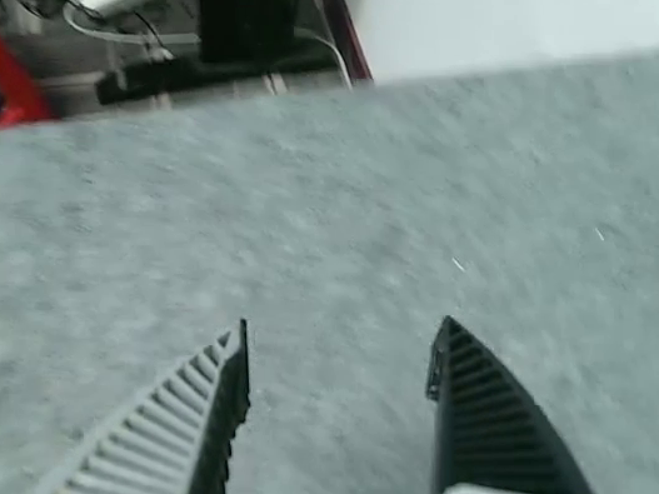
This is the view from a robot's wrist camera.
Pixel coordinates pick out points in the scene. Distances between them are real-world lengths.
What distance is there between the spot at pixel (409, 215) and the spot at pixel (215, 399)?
approx 8.0 inches
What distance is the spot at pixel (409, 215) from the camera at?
About 11.4 inches.
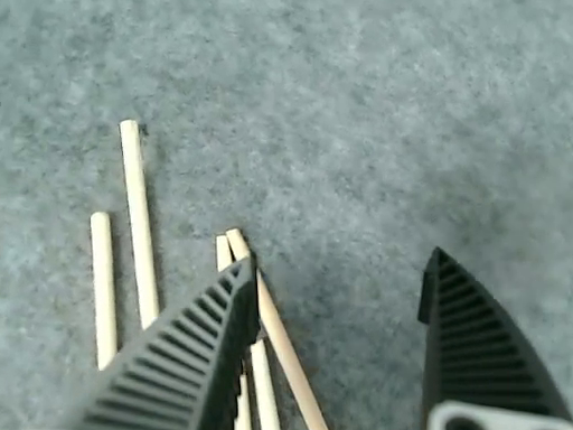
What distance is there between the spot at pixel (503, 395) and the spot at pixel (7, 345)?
approx 5.7 inches
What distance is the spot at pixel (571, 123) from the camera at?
About 7.6 inches.
